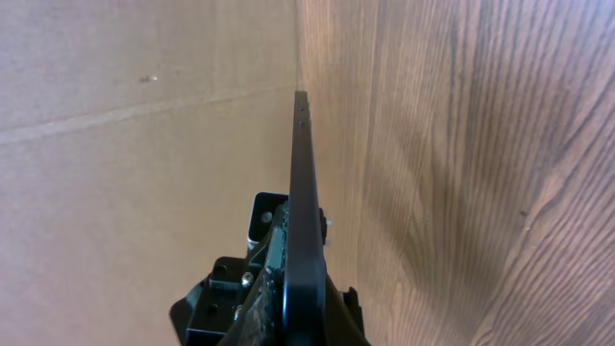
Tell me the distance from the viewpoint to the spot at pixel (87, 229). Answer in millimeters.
431 mm.
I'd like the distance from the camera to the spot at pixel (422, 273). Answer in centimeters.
44.0 cm.
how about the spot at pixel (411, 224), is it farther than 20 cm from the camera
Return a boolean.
True
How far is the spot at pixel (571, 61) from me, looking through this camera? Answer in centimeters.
23.5 cm.
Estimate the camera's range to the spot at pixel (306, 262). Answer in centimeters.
7.0 cm.
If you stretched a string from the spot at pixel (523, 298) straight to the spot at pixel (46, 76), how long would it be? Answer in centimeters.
56.9 cm.
